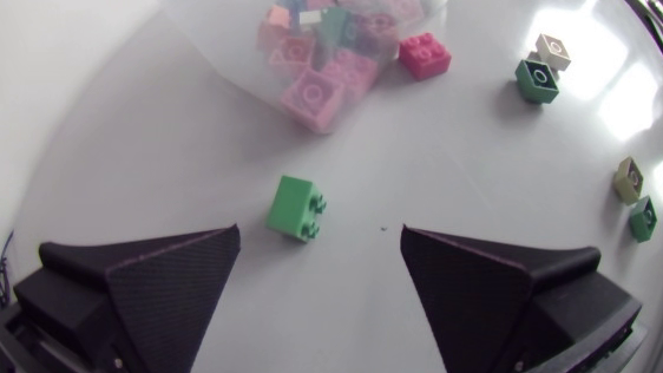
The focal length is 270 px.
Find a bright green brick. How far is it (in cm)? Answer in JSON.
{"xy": [300, 202], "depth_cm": 14.3}
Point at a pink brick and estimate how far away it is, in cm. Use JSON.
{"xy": [422, 54], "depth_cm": 18.3}
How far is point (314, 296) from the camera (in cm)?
15.0
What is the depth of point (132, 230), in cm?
18.8
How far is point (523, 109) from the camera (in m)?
0.17
